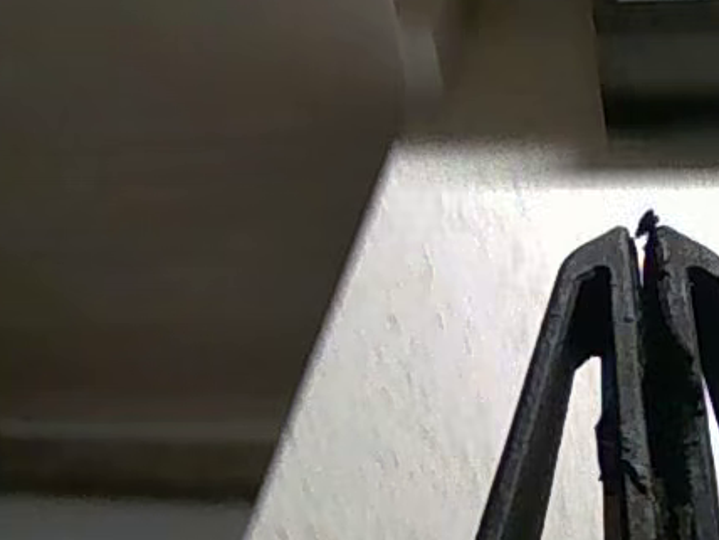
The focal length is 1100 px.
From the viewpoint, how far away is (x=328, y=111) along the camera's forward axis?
1.833 feet

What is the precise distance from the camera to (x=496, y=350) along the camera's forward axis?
42.0cm

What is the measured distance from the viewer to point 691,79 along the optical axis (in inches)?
18.48

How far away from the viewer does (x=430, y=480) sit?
1.259 ft

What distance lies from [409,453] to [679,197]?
167 mm

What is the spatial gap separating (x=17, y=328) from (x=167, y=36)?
26.8 cm

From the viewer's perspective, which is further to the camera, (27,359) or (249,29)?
(27,359)

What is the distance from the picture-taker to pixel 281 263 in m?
0.639

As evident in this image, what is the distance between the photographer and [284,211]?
0.610m

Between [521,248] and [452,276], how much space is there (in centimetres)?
3.2

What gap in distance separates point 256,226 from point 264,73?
0.331 ft

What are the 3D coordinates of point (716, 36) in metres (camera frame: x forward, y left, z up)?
(0.453, -0.153, 0.100)

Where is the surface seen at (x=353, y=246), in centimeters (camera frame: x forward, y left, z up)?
(61.4, 0.1, 1.3)

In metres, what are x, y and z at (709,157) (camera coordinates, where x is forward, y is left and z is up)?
(0.473, -0.157, 0.051)

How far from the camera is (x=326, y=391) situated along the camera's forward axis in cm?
42.8

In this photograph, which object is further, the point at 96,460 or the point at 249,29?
the point at 96,460

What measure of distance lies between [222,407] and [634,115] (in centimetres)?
36.8

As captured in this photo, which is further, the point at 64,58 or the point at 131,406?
the point at 131,406

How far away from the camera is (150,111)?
23.10 inches

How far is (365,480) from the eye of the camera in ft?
1.281

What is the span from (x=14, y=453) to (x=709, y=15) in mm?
581
